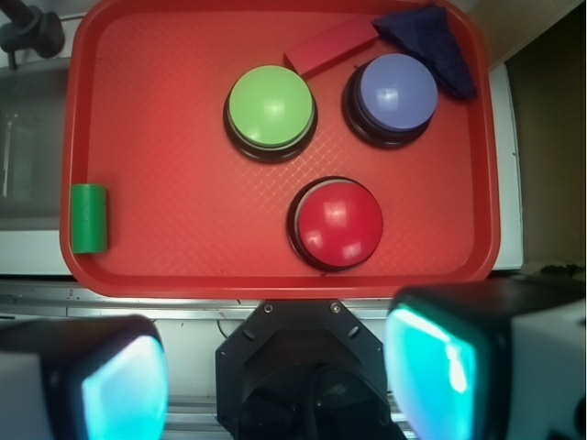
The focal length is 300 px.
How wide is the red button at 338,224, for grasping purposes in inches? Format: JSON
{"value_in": 3.1}
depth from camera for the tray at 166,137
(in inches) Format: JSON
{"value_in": 11.3}
